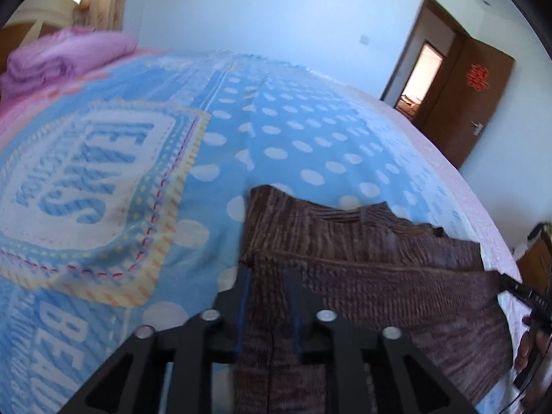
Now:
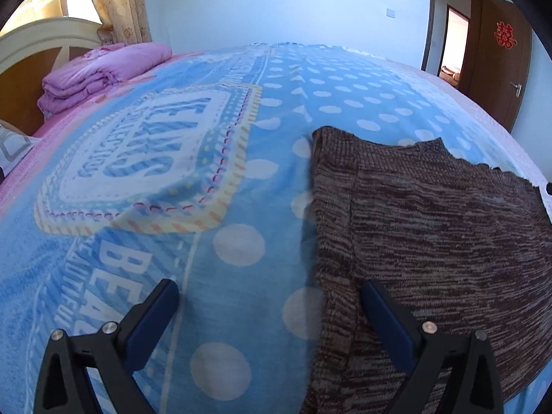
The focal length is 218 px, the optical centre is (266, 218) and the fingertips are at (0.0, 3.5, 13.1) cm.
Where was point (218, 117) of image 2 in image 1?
[157, 154]
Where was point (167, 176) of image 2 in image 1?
[99, 227]
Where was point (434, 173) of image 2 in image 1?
[371, 246]
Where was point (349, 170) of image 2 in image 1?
[281, 244]
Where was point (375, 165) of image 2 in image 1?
[310, 237]
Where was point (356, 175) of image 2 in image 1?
[287, 251]
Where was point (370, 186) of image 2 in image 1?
[300, 265]
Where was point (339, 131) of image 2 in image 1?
[278, 192]
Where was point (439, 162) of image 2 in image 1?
[379, 233]
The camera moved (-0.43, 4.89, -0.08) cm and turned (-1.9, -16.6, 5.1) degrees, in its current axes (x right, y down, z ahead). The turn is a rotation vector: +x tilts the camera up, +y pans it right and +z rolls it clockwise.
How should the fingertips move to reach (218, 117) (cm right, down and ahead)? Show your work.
In image 1: (157, 154)
Lens distortion: too large to triangulate
Depth ~ 23.1 cm
Right of the camera ~ -5.6 cm
Down from the camera ~ -11.8 cm
Offset = (right, down, depth) - fingertips = (-5.6, -11.8, 23.1) - (0.0, 3.5, 13.1) = (-5.6, -15.3, 10.0) cm
Between the fingers? no
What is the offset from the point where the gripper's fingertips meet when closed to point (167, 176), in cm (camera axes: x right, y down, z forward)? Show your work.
In image 1: (99, 227)
Lens distortion: too large to triangulate
Depth ~ 16.8 cm
Right of the camera ~ -8.3 cm
Down from the camera ~ -3.6 cm
Offset = (right, down, depth) - fingertips = (-8.3, -3.6, 16.8) - (0.0, 3.5, 13.1) = (-8.3, -7.1, 3.7) cm
Between the fingers? no
